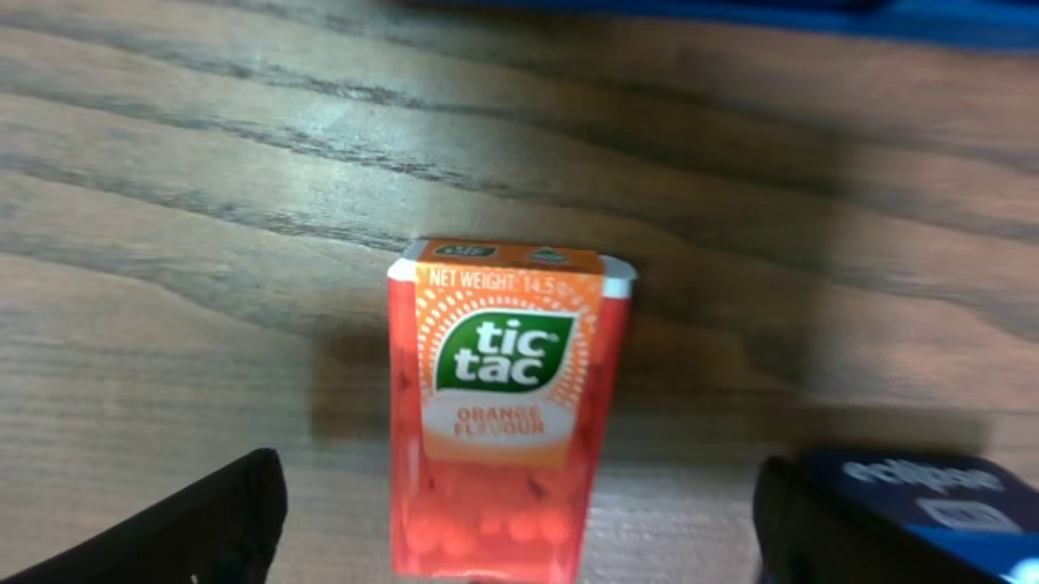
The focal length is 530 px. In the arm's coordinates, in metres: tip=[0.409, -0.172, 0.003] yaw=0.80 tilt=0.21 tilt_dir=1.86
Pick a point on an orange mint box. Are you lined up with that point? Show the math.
Orange mint box: pixel (505, 412)
Where the gripper would land: (509, 488)
Error right in the picture ≈ -0.001 m
Error up in the picture ≈ 0.018 m
Picture right, in the arm's axes = (cos(yaw), sin(yaw)) = (cos(0.80), sin(0.80)) = (0.697, 0.717)
Picture up, in the arm's axes = (-sin(yaw), cos(yaw)) = (-0.717, 0.697)
Move = error right × picture right + error up × picture up = -0.001 × (0.697, 0.717) + 0.018 × (-0.717, 0.697) = (-0.014, 0.012) m
Goal = tip + move = (0.409, -0.172) + (-0.014, 0.012) = (0.395, -0.160) m
Distance to move = √((-0.014)² + 0.012²) = 0.018 m
Lined up (within 0.02 m)? 0.018 < 0.02, so yes
